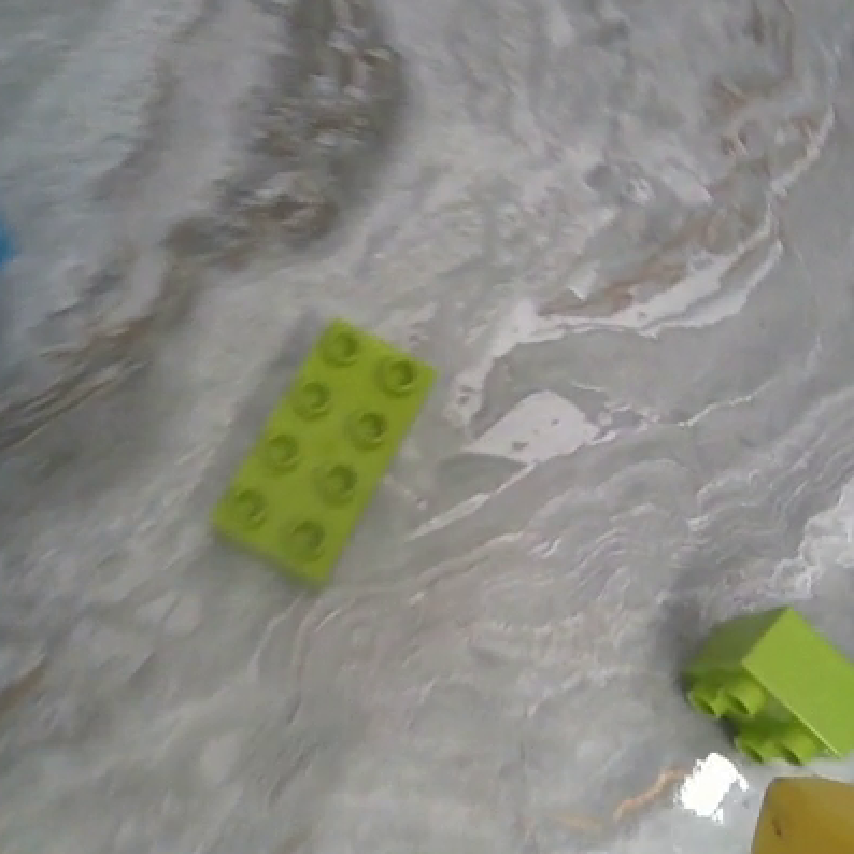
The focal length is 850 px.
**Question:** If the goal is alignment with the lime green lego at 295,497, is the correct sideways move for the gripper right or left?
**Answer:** left

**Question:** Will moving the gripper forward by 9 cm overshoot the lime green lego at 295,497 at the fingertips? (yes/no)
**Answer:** no

